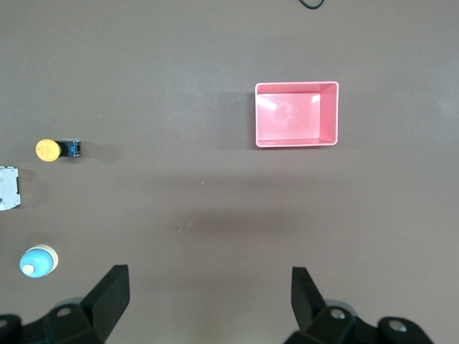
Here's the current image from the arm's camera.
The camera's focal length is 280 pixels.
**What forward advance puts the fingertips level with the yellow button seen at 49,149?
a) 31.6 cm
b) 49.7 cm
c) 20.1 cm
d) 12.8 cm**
a

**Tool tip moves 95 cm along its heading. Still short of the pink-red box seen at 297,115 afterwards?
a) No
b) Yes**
a

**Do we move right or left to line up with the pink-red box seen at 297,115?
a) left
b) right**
b

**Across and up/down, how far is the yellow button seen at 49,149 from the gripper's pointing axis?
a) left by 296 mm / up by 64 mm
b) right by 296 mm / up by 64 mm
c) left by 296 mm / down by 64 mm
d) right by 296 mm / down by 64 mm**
a

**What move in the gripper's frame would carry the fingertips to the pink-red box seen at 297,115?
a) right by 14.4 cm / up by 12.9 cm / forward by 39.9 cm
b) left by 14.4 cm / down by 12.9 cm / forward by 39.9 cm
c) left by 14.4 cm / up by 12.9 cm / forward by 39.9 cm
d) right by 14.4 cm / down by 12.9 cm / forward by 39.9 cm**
a

